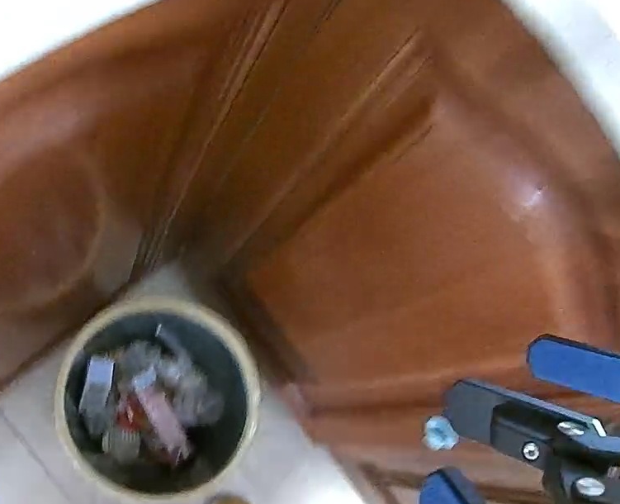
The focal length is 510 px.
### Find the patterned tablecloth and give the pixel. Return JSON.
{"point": null}

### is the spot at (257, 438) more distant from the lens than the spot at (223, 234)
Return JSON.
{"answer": true}

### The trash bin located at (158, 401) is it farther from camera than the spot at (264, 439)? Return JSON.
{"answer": false}

